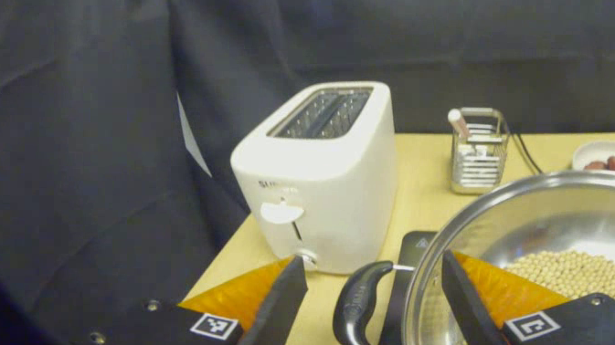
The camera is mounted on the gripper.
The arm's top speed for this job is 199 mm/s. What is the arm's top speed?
The arm's top speed is 199 mm/s.
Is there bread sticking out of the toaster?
No, none is visible.
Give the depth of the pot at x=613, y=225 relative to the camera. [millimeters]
151
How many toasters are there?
There is one toaster.
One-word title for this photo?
Kitchenware
